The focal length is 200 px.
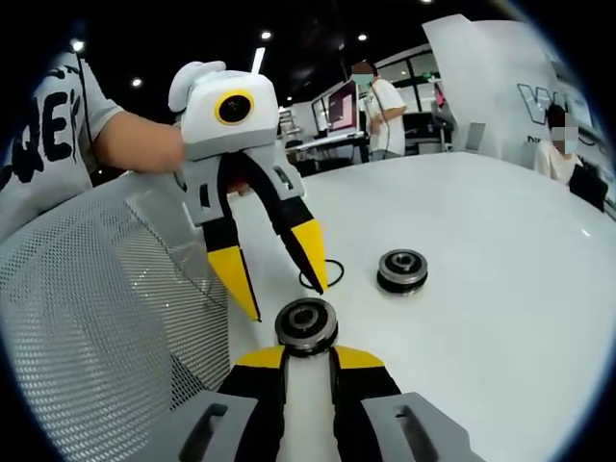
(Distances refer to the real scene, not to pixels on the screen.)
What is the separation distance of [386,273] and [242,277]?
0.343ft

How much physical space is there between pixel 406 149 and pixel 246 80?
2300 millimetres

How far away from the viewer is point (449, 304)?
0.409 ft

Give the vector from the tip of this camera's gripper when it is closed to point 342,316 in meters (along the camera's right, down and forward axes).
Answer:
(0.020, -0.008, 0.019)

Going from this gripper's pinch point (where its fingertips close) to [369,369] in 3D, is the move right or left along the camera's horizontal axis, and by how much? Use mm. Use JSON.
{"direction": "right", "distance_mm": 21}

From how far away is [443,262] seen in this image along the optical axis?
167 millimetres

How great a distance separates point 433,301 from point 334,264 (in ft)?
0.34

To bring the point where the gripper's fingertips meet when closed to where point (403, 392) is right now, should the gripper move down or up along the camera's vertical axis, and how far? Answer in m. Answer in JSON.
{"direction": "down", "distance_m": 0.021}

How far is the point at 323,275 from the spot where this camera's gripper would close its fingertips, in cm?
4.2

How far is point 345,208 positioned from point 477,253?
0.704ft

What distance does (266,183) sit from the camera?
0.15m

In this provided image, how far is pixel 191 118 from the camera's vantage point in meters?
0.10

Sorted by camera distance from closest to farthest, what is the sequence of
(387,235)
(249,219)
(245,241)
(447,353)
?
1. (447,353)
2. (387,235)
3. (245,241)
4. (249,219)

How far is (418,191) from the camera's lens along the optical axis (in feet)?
1.13

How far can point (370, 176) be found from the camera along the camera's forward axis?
493 mm

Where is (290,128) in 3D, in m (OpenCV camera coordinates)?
(-0.469, -2.750, 4.250)

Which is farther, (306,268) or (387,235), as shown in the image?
(387,235)

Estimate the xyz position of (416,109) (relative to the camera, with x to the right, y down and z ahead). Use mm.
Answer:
(1855, -2369, 2621)

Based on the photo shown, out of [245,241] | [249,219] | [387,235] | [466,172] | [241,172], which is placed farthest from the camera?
[466,172]

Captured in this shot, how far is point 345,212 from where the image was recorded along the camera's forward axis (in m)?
0.31

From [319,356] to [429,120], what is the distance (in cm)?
322.3

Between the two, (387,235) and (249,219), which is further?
(249,219)

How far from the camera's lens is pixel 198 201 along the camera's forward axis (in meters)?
0.12

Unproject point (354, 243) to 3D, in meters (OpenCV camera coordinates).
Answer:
(0.050, -0.001, 0.227)

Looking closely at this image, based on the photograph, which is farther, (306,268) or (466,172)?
(466,172)

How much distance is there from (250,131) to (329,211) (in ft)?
0.72

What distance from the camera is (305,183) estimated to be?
545 millimetres
